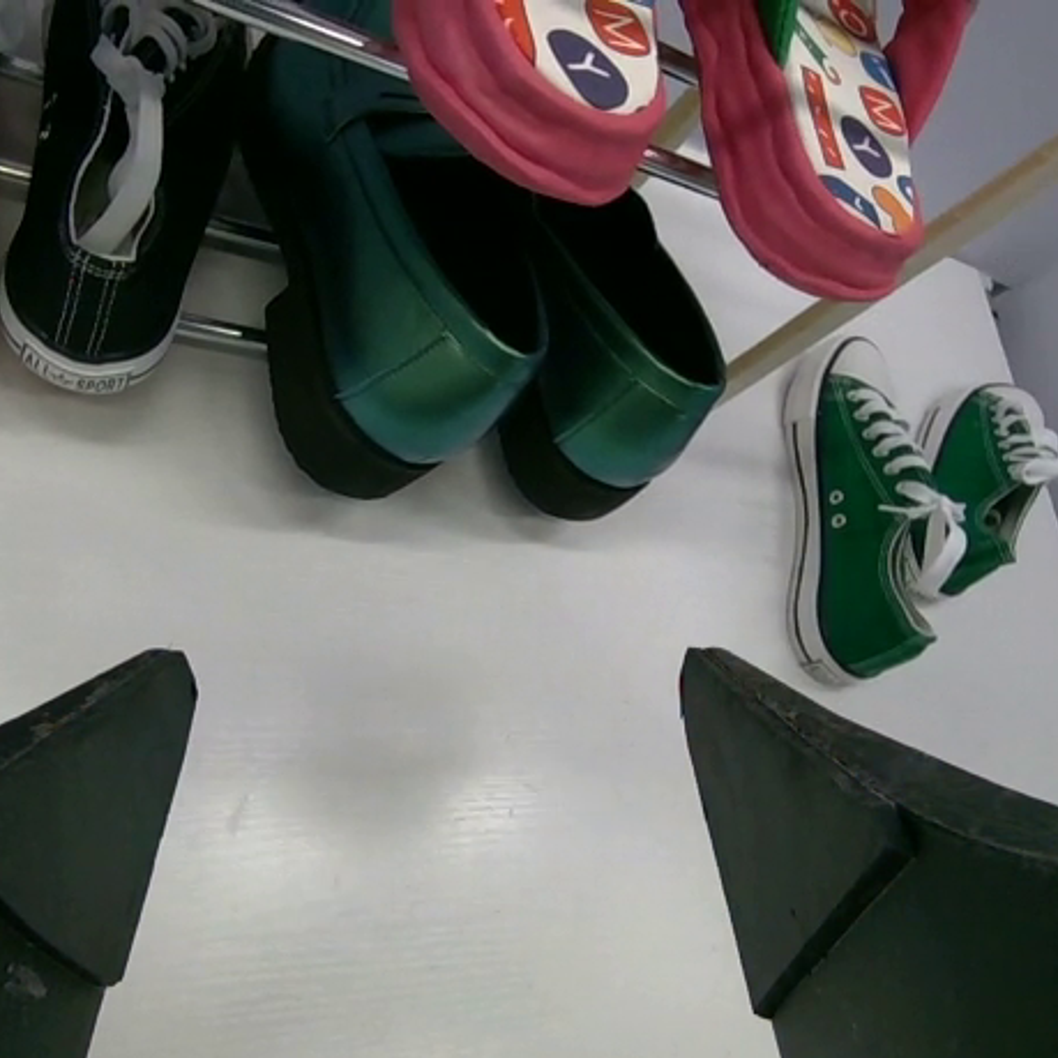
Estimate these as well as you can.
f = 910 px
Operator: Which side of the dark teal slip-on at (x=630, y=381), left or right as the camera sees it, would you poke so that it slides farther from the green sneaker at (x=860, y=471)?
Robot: right
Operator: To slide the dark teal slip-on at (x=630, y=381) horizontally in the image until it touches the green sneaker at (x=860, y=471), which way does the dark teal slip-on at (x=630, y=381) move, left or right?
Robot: right
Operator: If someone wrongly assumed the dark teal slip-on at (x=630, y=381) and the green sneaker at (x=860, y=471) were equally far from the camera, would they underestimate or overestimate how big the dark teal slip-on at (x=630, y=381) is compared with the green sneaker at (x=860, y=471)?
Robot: overestimate
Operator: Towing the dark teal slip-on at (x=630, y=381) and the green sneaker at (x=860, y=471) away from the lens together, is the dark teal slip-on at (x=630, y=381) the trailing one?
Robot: yes
